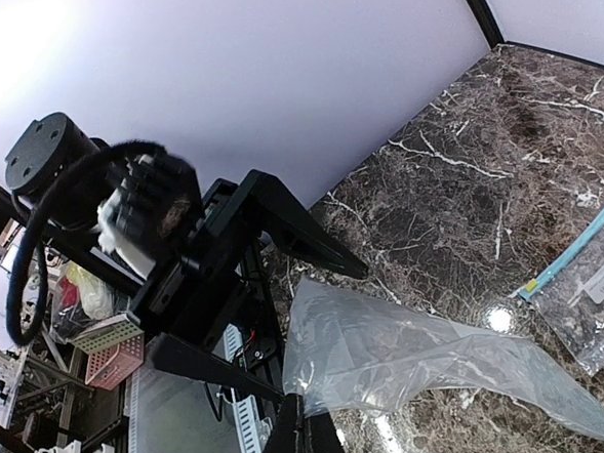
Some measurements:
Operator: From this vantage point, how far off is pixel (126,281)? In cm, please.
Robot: I'd estimate 74.0 centimeters.
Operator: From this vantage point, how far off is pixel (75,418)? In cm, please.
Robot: I'd estimate 254.6 centimeters.
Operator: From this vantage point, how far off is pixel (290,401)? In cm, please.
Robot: I'd estimate 8.5 centimeters.
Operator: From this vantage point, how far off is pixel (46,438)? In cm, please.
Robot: I'd estimate 179.4 centimeters.
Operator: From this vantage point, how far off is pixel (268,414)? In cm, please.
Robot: I'd estimate 46.5 centimeters.
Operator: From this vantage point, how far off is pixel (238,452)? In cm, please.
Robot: I'd estimate 45.0 centimeters.
